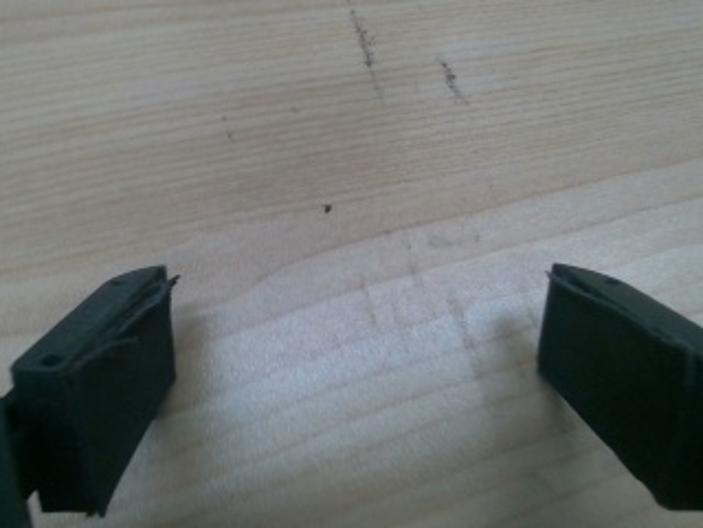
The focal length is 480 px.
Operator: Less than 200 mm from the camera: is that where the spot at (541,471) is? Yes or no?
Robot: Yes
Operator: The spot at (260,69) further away than the spot at (482,412)? Yes or no?
Robot: Yes
Operator: What's the depth of the spot at (9,91) in this frame in millimeters?
Robot: 125 mm
Operator: What's the camera's distance to the spot at (605,108) in millimeters?
Robot: 137 mm
